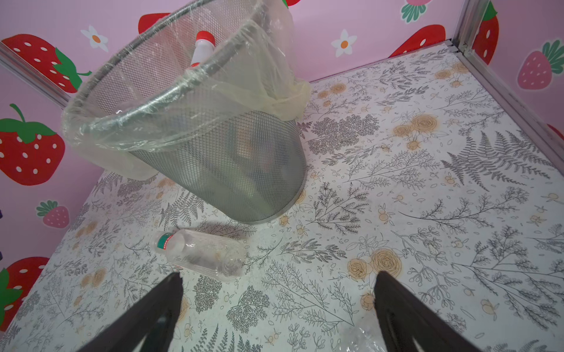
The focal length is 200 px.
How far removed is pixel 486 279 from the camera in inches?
9.68

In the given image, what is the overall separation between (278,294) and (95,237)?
56.0 centimetres

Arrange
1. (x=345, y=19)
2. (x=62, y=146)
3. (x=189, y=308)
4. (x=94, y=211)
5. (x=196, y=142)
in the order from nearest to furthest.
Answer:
(x=196, y=142) → (x=189, y=308) → (x=345, y=19) → (x=94, y=211) → (x=62, y=146)

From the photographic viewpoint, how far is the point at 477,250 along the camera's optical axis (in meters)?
0.263

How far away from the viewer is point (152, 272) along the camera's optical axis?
422 mm

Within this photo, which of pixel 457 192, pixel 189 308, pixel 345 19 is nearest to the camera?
pixel 457 192

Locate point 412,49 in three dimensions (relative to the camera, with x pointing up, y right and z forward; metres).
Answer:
(0.314, 0.366, 0.539)

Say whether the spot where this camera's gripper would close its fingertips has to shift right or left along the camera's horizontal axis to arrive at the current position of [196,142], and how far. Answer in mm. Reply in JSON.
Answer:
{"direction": "left", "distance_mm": 83}

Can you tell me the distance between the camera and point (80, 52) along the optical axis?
583mm

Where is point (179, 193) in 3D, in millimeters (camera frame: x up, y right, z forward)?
(-51, -264, 527)

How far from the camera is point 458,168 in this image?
324 mm

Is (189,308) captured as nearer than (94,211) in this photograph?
Yes

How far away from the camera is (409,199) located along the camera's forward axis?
0.325 meters

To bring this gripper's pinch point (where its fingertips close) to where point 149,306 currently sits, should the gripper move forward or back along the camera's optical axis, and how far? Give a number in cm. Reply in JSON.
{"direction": "back", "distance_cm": 2.3}

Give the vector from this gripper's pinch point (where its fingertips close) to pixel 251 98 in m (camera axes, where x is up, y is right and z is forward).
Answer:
(0.120, -0.028, 0.101)

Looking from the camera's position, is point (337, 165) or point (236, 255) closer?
point (236, 255)

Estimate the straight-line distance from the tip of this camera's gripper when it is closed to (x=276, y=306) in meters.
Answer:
0.258

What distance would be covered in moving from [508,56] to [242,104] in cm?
57.0

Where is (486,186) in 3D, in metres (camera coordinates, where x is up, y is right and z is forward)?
(-0.020, 0.313, 0.297)

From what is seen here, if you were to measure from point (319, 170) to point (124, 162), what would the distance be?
322 mm

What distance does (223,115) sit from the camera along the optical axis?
0.189 m

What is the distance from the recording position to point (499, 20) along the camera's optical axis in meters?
0.408

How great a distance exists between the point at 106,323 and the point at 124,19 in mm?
670

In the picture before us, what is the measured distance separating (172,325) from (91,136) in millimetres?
170

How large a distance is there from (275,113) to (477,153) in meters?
0.346

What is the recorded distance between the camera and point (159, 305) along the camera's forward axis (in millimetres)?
78
